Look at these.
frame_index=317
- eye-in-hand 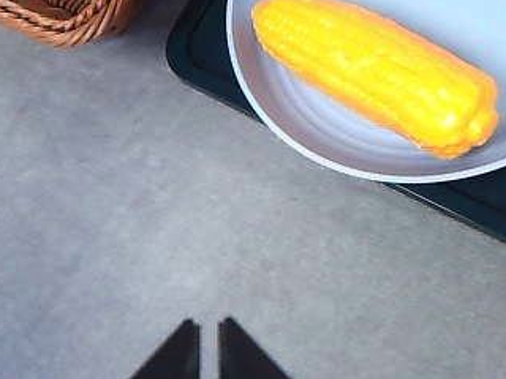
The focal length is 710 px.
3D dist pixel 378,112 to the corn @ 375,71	19 millimetres.
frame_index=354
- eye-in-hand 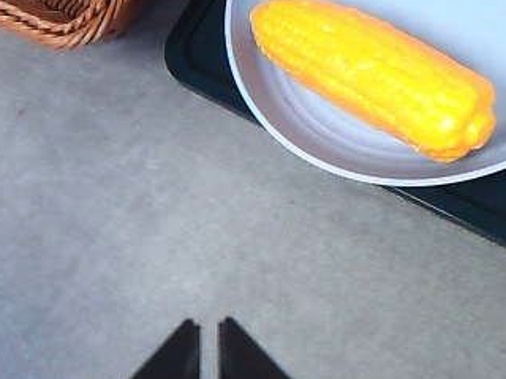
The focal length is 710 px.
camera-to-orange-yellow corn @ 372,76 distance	325 millimetres.
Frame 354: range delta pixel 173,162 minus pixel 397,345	60 millimetres.
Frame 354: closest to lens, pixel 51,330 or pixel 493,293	Pixel 493,293.
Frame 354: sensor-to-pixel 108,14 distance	370 millimetres.
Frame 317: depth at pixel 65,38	371 millimetres.
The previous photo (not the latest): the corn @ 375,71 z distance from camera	323 millimetres.
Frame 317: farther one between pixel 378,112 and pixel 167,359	Pixel 378,112.
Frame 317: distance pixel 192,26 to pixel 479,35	159 millimetres.
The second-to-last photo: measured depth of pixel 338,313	348 millimetres.
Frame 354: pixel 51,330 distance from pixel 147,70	160 millimetres.
